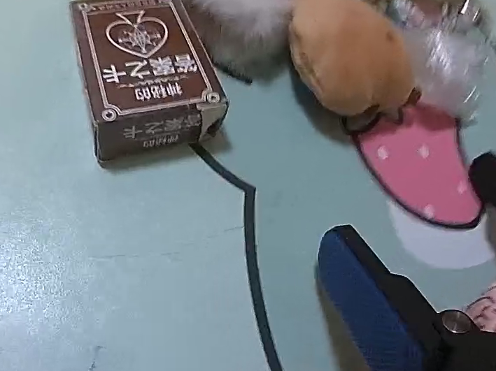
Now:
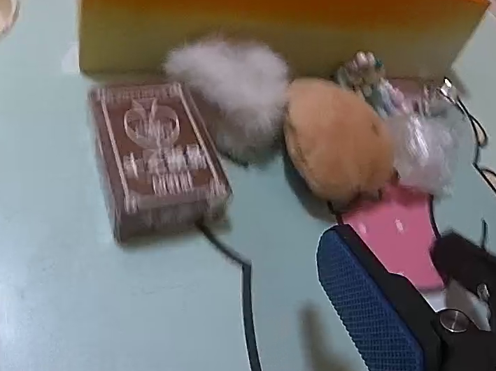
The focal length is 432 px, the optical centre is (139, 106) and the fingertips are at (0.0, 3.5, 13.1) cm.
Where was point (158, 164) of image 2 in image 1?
[142, 74]
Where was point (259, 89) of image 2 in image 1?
out of view
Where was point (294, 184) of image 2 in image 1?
[303, 101]
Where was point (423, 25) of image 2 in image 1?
out of view
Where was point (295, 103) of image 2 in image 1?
[300, 9]
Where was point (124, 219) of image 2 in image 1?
[103, 130]
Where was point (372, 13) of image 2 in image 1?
out of view
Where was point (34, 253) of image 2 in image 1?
[11, 181]
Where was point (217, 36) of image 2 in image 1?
out of view
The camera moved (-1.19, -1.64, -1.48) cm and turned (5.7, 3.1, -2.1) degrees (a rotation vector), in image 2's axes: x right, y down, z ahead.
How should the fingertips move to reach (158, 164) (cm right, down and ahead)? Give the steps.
Same point in image 1: (142, 74)
Lens distortion: small
Corrected for the turn = (142, 74) rotated by (-5.7, -3.1, 2.1) degrees = (119, 117)
Parallax in y = 117 - 164 = -47 px
Pixels from centre = 117 - 106 = 11 px
Depth = (focal length * move down - pixels from centre * move ahead) / parallax = (432 * (-1.64) - 11 * (-1.48)) / (-47) = (-708.48 - (-16.28)) / (-47) = -692.2 / (-47) = 14.7 cm
Right of the camera = (x - centre x) * depth / focal length = (158 - 139) * 14.7 / 432 = 0.6 cm
Down from the camera = (y - centre y) * depth / focal length = (164 - 106) * 14.7 / 432 = 2.0 cm
From the fingertips = (right, down, depth) - fingertips = (0.6, 2.0, 14.7) - (0.0, 3.5, 13.1) = (0.6, -1.5, 1.6) cm
Between the fingers? no
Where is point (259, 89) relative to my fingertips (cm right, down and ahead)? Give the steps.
Same point in image 1: out of view, so can't triangulate
Estimated depth: about 16.5 cm
Right of the camera = (x - centre x) * depth / focal length = (259 - 139) * 16.5 / 432 = 4.6 cm
Down from the camera = (y - centre y) * depth / focal length = (89 - 106) * 16.5 / 432 = -0.6 cm
From the fingertips = (right, down, depth) - fingertips = (4.6, -0.6, 16.5) - (0.0, 3.5, 13.1) = (4.6, -4.1, 3.4) cm
Between the fingers? no
